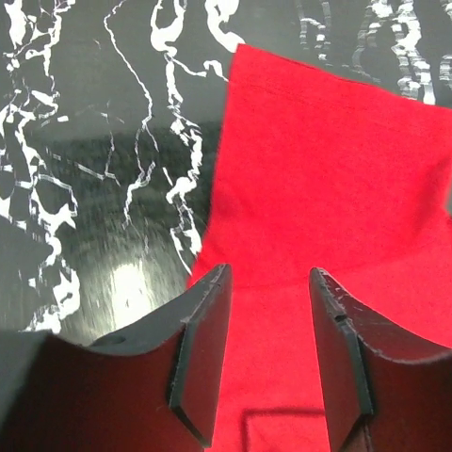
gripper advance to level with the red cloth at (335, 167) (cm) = 13.2
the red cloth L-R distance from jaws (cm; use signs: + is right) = 4.6
